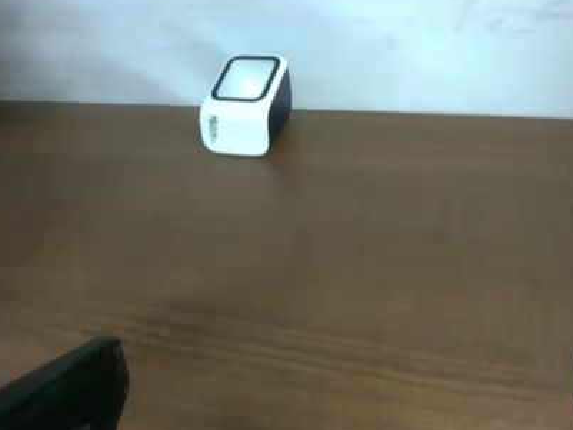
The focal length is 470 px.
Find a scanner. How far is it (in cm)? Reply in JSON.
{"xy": [246, 105], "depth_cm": 55.6}
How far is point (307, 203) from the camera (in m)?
0.50
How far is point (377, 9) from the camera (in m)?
0.59
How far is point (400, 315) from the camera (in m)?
0.37
